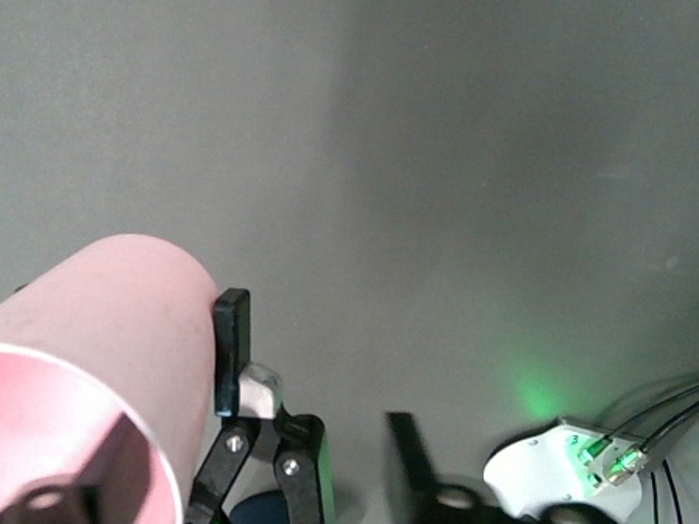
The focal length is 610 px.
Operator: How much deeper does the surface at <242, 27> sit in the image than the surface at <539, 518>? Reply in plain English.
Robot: The front-to-back separation from the surface at <539, 518> back to the surface at <242, 27> is 32.2 cm.
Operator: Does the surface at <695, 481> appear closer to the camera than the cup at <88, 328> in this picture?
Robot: No.
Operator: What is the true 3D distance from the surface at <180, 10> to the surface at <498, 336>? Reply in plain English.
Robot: The segment joining the surface at <180, 10> and the surface at <498, 336> has a length of 46.7 cm.
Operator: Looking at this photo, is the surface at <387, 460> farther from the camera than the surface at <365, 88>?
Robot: Yes.
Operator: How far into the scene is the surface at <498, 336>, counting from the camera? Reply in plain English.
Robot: The surface at <498, 336> lies at roughly 68.1 cm from the camera.
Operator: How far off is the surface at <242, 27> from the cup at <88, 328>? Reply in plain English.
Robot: The distance separating the cup at <88, 328> and the surface at <242, 27> is roughly 34.5 cm.
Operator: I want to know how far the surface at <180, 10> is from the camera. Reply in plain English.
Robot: From where the picture was taken, the surface at <180, 10> is about 42.2 cm away.
